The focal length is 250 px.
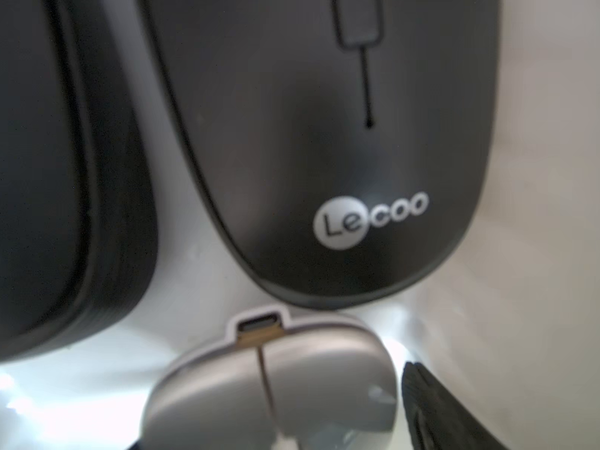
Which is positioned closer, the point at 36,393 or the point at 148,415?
the point at 148,415

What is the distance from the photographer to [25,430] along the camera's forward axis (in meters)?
0.09

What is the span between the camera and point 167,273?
7.2cm

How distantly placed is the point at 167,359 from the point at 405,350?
0.292ft

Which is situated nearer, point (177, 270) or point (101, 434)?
point (177, 270)

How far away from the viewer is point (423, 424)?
0.259 ft

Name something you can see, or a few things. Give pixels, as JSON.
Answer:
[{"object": "silver mouse", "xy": [272, 389]}]

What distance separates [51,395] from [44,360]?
0.047 feet

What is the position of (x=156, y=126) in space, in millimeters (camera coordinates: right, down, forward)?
(-32, -21, 58)

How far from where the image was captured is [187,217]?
6.7 centimetres

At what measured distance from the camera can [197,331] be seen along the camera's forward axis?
0.08 metres

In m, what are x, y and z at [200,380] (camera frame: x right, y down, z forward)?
(-0.023, 0.034, 0.059)

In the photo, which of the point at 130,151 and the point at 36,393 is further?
the point at 36,393

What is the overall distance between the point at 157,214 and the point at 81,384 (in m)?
0.06

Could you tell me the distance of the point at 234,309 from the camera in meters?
0.08

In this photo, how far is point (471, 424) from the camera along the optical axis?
0.198 feet

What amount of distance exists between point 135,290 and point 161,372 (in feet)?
0.13

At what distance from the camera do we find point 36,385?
80 mm
